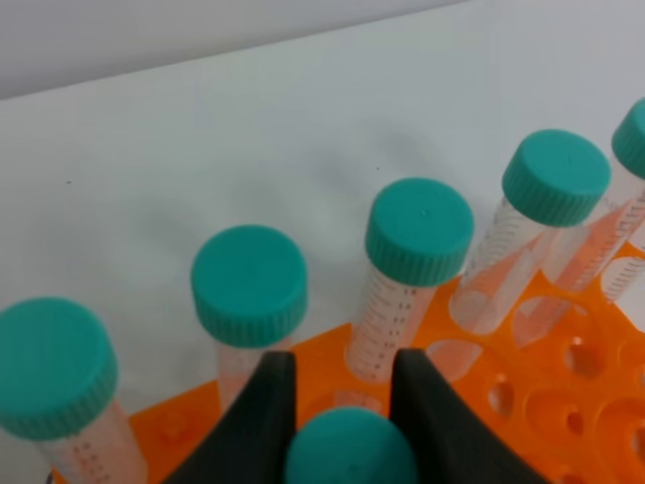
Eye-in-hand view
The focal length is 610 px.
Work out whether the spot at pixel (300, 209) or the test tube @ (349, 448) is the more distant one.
the spot at pixel (300, 209)
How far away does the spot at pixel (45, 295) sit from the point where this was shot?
23.2 centimeters
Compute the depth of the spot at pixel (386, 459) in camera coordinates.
9.8 centimeters
